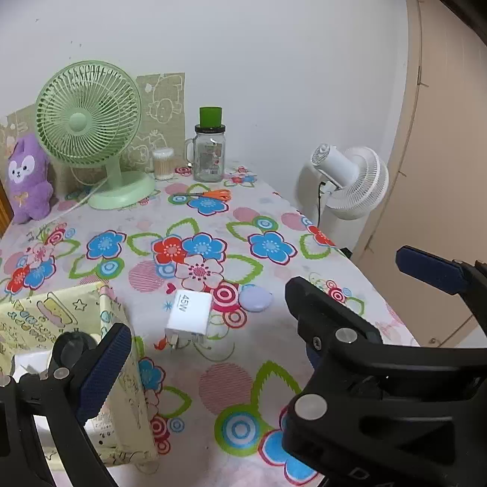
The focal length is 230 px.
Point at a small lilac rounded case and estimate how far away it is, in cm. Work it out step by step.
Location: (255, 298)
Endpoints: (239, 294), (271, 304)
Apparent size = sqrt((271 - 239)**2 + (304 - 294)**2) = 34 px
Physical size ~ 4.4 cm
Distance from the camera = focal length * physical size / apparent size = 230 * 4.4 / 34 = 29.8 cm
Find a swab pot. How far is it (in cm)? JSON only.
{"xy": [163, 163], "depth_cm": 53.2}
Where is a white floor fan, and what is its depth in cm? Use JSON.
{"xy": [350, 180], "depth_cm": 64.2}
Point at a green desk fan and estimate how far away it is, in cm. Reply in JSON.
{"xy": [89, 116], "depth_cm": 28.3}
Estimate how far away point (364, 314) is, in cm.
27.9
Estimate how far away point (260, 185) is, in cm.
54.6
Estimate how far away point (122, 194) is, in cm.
46.5
